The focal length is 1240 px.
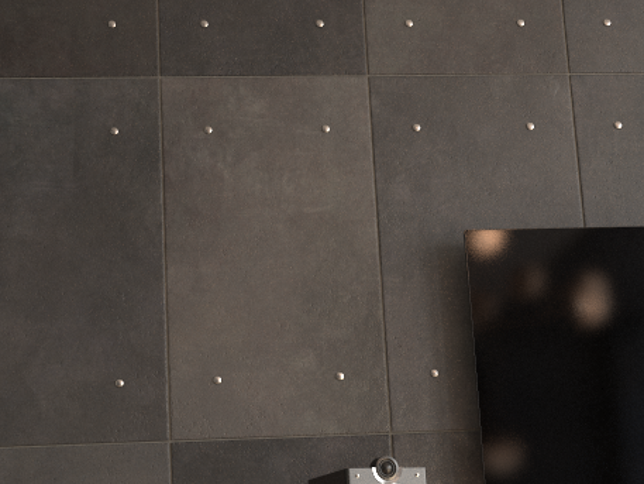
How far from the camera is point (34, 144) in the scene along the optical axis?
3403 millimetres

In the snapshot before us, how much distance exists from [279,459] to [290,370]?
0.79 feet

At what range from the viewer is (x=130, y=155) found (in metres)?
3.42

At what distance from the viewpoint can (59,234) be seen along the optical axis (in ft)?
11.0

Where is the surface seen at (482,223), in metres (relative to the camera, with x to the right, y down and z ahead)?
(0.45, -0.05, 3.48)

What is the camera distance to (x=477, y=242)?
3374 millimetres

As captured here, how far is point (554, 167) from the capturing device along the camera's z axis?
355 centimetres

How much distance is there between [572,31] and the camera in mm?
3680

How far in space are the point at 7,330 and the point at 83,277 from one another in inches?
9.6

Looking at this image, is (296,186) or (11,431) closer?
(11,431)

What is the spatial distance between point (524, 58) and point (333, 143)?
2.04 feet

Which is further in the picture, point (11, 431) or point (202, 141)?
point (202, 141)

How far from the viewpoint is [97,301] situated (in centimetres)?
330

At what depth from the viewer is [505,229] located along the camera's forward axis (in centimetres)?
339

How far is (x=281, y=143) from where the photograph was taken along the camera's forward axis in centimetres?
348

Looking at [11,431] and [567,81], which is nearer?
[11,431]

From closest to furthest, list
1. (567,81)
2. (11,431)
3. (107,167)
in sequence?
1. (11,431)
2. (107,167)
3. (567,81)

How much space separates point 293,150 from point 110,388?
831mm

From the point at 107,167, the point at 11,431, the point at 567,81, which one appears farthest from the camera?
the point at 567,81

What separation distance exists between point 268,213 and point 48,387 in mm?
754

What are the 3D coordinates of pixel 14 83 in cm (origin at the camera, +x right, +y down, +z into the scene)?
(-84, -43, 345)

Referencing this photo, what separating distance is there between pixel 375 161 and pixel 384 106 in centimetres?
17

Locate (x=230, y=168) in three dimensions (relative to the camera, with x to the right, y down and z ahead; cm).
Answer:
(-25, -20, 345)
